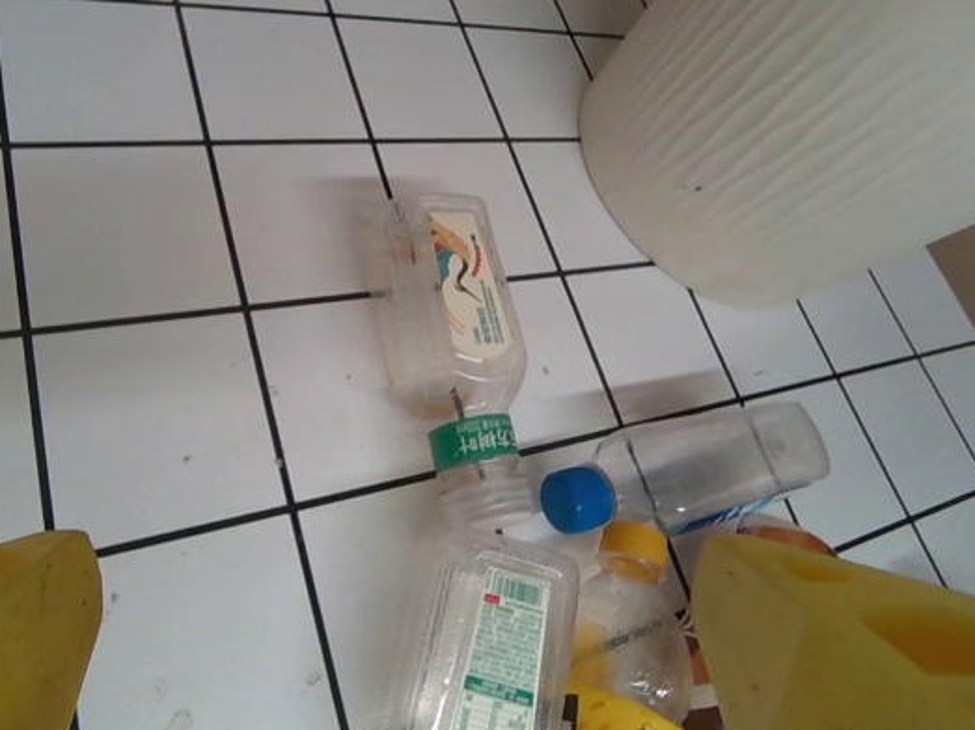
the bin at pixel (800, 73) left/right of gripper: right
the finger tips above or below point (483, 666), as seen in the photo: above
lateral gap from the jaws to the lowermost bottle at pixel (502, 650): right: 4.1 cm
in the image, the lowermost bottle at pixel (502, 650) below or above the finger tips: below
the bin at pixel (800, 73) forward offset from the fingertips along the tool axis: 31.2 cm
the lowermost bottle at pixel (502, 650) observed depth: 27.5 cm
